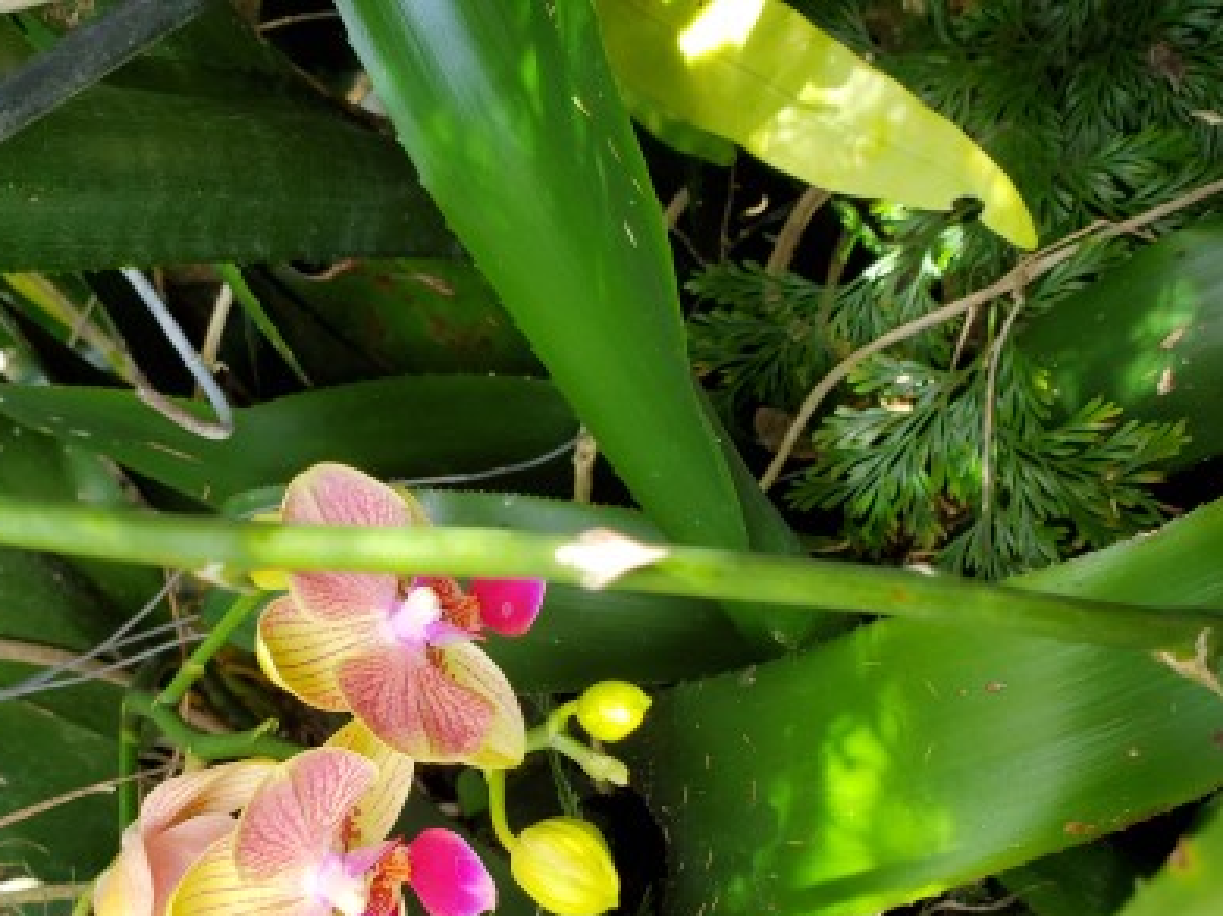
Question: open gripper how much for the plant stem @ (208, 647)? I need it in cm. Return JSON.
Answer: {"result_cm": 0.6}

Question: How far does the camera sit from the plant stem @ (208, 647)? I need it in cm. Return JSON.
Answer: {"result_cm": 73.9}

